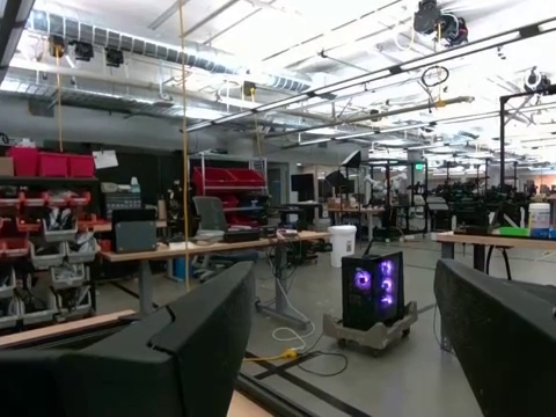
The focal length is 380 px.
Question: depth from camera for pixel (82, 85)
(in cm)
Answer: The depth is 381.1 cm.

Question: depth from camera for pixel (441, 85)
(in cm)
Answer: The depth is 406.1 cm.

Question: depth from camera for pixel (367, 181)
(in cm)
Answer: The depth is 457.2 cm.

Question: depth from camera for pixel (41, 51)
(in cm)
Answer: The depth is 338.8 cm.

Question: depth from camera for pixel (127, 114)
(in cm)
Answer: The depth is 441.1 cm.

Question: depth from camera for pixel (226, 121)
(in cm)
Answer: The depth is 462.9 cm.

